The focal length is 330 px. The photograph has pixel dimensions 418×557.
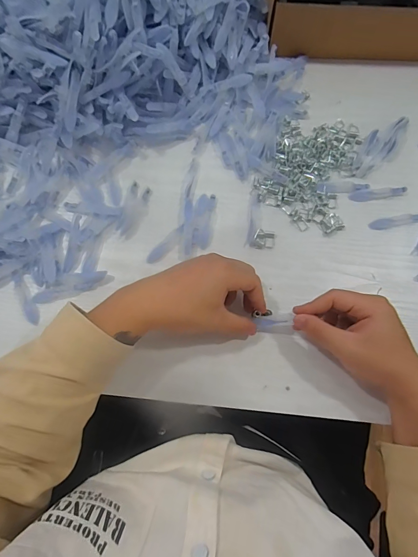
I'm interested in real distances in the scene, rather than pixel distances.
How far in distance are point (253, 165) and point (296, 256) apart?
14.3 cm

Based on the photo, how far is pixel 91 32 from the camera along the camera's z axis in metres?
0.403

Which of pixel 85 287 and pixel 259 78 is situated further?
pixel 259 78

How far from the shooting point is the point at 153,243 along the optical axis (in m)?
0.442

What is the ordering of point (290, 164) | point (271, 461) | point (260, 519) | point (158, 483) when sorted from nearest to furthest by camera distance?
point (260, 519)
point (158, 483)
point (271, 461)
point (290, 164)

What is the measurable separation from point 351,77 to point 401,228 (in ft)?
0.854

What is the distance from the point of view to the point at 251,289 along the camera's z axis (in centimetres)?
37.1

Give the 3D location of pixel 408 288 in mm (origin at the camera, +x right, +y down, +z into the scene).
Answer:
(255, 13, 425)

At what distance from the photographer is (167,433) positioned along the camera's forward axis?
430mm

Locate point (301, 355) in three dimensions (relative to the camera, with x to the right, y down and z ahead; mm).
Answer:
(112, 93, 403)

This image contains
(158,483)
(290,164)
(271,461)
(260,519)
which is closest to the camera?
(260,519)

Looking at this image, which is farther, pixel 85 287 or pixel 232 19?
pixel 232 19

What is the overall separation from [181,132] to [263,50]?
172 millimetres

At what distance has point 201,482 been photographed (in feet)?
1.173

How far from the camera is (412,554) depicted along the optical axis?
31.9 centimetres

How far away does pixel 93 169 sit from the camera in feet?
1.542

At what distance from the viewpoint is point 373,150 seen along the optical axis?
47.4 centimetres

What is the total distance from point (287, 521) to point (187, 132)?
0.492 meters

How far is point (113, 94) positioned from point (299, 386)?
0.448 metres

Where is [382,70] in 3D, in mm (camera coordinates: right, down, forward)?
(272, -326, 523)

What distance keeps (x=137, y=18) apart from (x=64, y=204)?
258 mm

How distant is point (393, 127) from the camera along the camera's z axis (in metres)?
0.479
